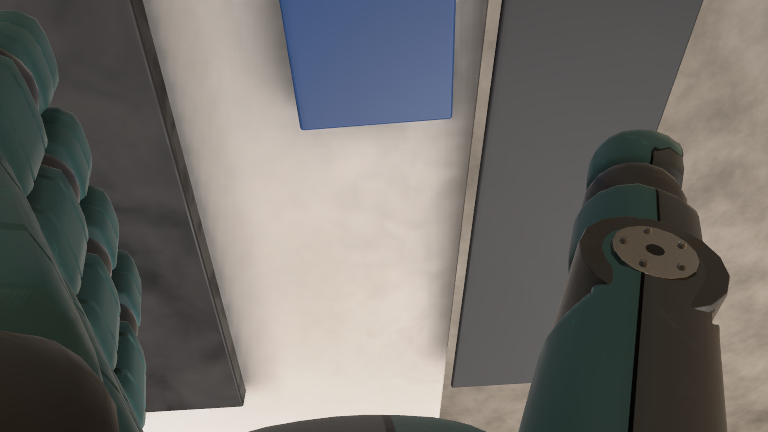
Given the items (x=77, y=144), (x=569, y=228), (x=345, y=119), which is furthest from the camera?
(x=569, y=228)

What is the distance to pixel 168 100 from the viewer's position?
30.6cm

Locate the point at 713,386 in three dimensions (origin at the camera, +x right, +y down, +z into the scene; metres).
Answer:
(0.059, 0.031, 0.092)

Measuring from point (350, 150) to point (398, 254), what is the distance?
0.329ft

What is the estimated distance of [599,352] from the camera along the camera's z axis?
95 mm

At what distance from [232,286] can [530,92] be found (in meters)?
0.267

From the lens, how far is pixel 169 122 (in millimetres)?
306

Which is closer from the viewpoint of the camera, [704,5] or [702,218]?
[704,5]

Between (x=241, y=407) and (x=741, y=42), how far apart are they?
1.235 m

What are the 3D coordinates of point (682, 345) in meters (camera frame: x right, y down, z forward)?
(0.055, 0.024, 0.095)

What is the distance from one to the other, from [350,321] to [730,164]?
1272mm

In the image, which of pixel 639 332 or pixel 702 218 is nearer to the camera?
pixel 639 332

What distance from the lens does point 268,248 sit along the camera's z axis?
1.275ft

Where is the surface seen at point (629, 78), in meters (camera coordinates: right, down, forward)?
(0.143, -0.080, 0.298)

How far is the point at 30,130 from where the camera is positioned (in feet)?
0.362

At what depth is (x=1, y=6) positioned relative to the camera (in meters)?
0.255

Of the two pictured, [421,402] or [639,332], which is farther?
[421,402]

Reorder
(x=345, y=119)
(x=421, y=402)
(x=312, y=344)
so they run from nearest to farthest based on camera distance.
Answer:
(x=345, y=119)
(x=312, y=344)
(x=421, y=402)

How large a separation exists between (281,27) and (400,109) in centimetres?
8.2

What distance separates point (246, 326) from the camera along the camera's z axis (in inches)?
17.24

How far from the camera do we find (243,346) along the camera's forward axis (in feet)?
1.486

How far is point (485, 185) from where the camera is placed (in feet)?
1.100

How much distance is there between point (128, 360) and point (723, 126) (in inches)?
56.19
